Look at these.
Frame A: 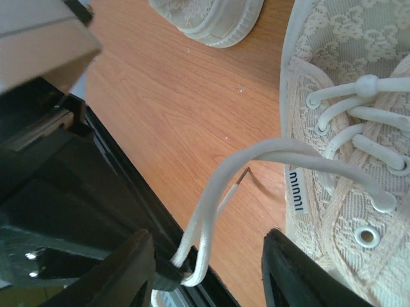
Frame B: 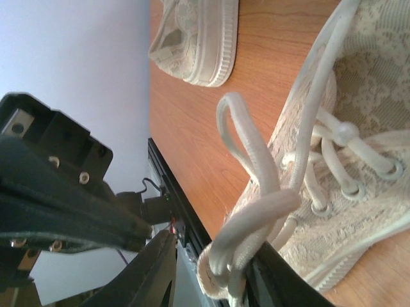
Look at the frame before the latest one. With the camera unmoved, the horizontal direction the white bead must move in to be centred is left.
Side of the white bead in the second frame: right.
